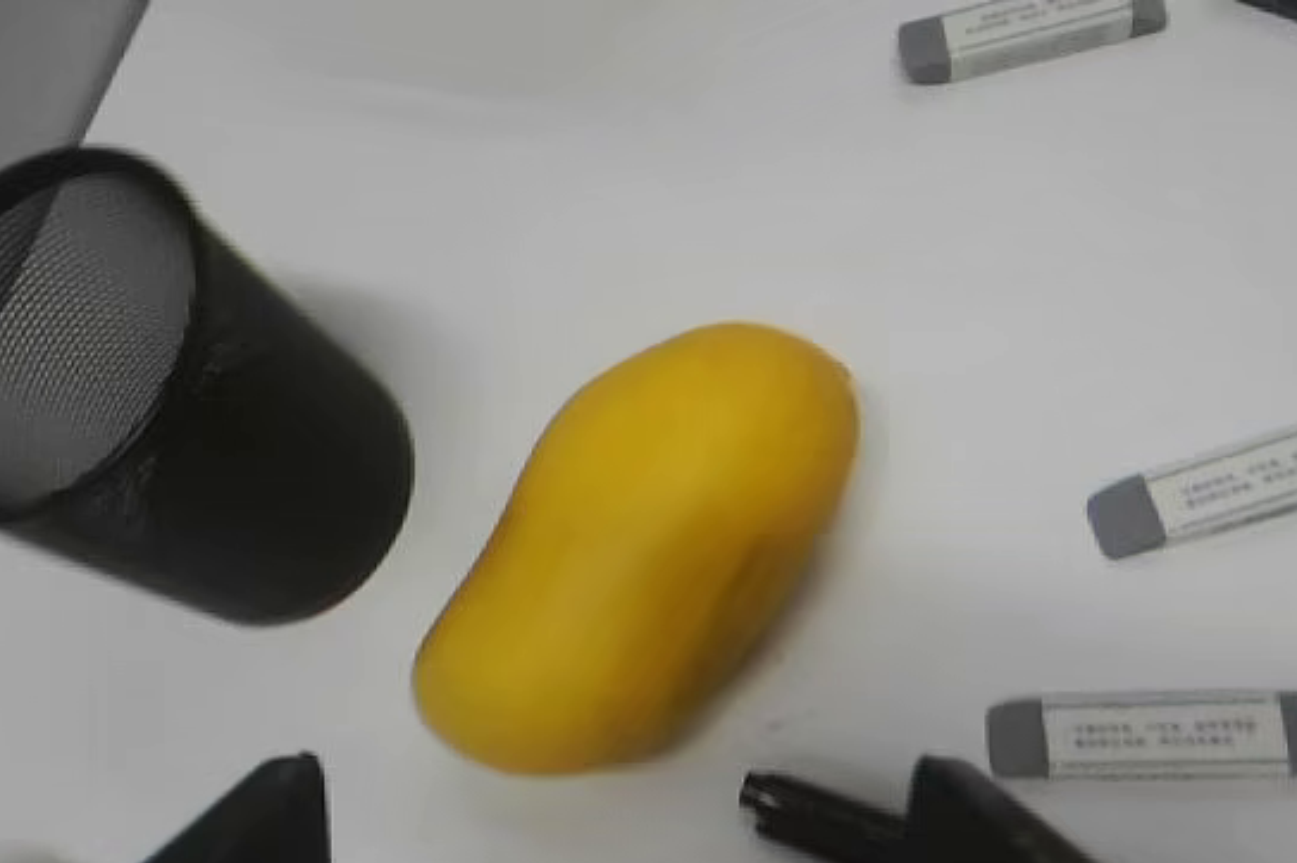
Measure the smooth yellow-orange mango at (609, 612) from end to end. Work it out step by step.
True size ≈ 10.7 cm
Edge pixels: (518, 771), (773, 329)
Apparent size = √((773 − 518)² + (771 − 329)²) = 510 px
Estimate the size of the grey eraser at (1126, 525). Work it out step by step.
True size ≈ 1.5 cm
Edge pixels: (1112, 486), (1136, 551)
Apparent size = √((1136 − 1112)² + (551 − 486)²) = 69 px
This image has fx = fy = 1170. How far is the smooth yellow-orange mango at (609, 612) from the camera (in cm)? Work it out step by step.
Depth = focal length × true size ÷ apparent size = 1170 × 10.7 ÷ 510 = 24.5 cm
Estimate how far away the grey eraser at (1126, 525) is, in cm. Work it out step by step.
Depth = focal length × true size ÷ apparent size = 1170 × 1.5 ÷ 69 = 25.4 cm
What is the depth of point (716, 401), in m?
0.235
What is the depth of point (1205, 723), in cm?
23.6
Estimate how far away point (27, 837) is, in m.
0.309
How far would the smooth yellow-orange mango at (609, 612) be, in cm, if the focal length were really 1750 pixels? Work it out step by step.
Depth = focal length × true size ÷ apparent size = 1750 × 10.7 ÷ 510 = 36.7 cm
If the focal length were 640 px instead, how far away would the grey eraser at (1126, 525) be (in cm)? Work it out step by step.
Depth = focal length × true size ÷ apparent size = 640 × 1.5 ÷ 69 = 13.9 cm
